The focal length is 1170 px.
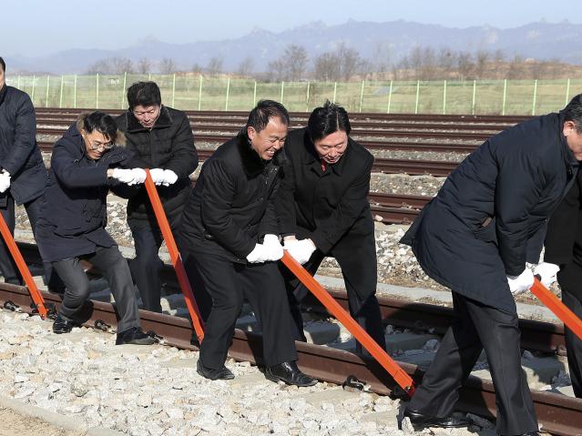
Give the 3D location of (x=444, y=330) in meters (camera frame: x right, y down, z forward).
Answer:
(1.09, 0.81, 8.37)

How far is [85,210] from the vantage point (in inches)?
317

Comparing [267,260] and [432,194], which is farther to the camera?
[432,194]

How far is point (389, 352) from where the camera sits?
7.99 metres

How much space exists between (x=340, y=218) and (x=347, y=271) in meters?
0.41

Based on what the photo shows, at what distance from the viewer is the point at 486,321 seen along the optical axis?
5641 millimetres

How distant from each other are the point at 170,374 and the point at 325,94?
148ft

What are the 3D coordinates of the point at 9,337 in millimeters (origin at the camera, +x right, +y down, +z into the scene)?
(-1995, 846, 8291)

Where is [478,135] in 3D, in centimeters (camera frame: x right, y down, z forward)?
(403, -178, 2522)

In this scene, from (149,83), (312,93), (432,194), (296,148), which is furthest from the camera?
(312,93)

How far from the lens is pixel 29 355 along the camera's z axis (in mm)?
7784

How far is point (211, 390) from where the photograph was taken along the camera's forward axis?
6940 millimetres

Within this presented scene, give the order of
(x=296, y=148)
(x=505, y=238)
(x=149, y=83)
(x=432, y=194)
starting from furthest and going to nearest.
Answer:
(x=432, y=194), (x=149, y=83), (x=296, y=148), (x=505, y=238)

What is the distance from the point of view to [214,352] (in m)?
7.19

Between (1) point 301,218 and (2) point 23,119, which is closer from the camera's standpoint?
(1) point 301,218

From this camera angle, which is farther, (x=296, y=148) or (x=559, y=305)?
(x=296, y=148)

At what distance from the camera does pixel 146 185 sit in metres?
7.98

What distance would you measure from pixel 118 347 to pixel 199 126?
21516 millimetres

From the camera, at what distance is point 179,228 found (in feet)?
23.7

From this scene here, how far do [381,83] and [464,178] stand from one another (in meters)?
57.4

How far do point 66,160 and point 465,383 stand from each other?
3123mm

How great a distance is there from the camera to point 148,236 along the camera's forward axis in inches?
337

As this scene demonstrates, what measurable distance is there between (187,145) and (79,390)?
2.19m
